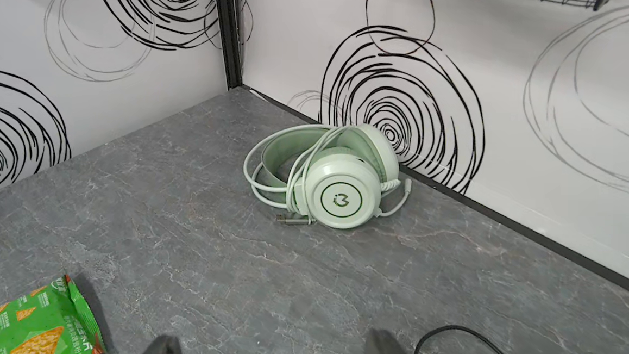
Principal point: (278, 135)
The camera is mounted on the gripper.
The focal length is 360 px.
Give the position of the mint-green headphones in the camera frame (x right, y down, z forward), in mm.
[80, 53, 453]
